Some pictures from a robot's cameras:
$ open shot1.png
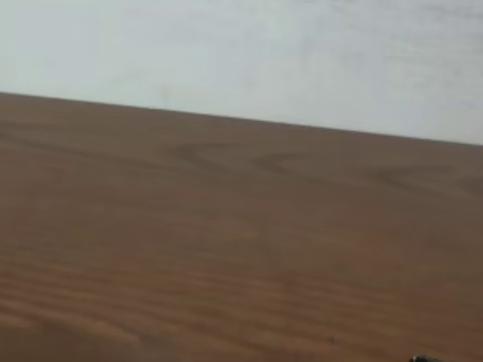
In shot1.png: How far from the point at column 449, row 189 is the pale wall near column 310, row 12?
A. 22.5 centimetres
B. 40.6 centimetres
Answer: A
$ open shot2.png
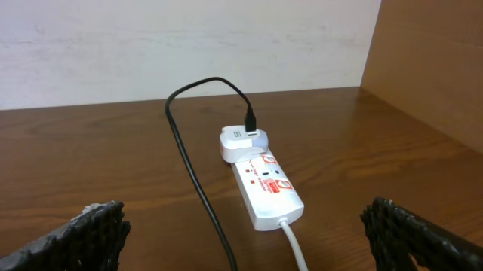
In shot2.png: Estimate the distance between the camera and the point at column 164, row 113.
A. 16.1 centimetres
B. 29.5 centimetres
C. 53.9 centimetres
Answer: C
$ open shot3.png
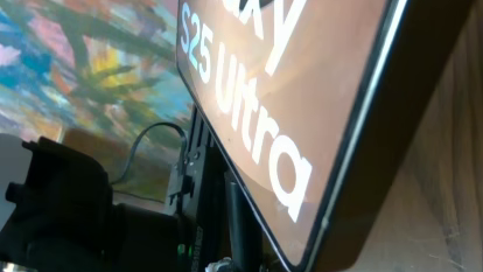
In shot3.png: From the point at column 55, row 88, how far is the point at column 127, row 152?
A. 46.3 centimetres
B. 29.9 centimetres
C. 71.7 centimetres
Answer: A
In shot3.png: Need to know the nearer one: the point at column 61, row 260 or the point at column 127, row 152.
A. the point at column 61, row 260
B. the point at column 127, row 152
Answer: A
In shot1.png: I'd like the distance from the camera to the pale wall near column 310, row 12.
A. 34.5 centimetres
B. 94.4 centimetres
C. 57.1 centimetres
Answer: C
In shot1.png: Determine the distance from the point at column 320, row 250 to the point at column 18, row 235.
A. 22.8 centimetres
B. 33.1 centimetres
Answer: A
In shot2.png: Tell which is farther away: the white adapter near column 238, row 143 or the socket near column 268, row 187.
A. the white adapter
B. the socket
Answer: A
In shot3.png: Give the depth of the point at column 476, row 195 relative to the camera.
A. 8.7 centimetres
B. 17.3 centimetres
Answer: B
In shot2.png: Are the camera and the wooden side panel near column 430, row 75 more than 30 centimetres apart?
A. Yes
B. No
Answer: A
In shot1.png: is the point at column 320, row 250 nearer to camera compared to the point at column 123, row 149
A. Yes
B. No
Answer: A
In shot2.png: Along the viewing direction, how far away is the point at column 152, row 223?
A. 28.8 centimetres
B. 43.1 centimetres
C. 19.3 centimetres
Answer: A
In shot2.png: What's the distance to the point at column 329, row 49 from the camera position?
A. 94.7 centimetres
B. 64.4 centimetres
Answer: B
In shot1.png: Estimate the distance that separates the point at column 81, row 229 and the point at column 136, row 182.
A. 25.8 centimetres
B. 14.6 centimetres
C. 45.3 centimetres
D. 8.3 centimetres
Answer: D
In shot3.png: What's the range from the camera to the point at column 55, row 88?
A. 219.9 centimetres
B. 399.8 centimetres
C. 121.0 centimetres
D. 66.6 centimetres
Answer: C
